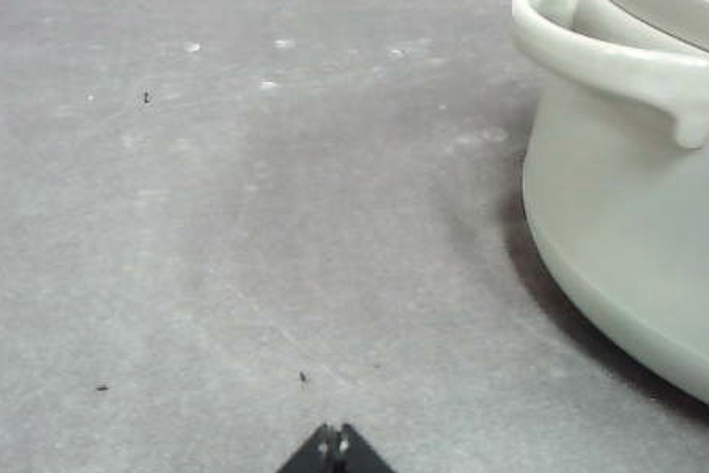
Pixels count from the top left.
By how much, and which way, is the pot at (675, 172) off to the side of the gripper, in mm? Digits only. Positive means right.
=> 98
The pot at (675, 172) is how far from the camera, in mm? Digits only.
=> 207
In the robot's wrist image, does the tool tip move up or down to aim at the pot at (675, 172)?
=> up
